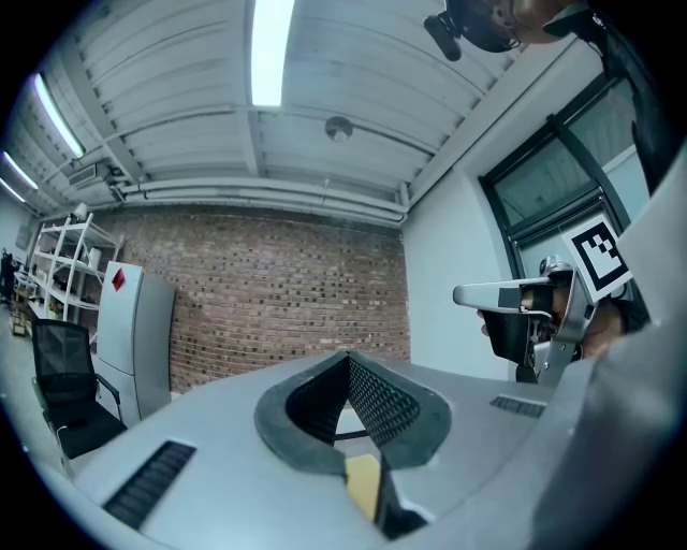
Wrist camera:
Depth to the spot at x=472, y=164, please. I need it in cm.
About 109.4 cm.

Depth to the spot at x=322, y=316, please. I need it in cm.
About 155.8 cm.

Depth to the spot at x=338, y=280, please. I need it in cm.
About 170.3 cm.

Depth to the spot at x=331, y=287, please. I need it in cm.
About 166.3 cm.

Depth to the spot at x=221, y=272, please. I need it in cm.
About 139.4 cm.

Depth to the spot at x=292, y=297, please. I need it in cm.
About 153.1 cm.

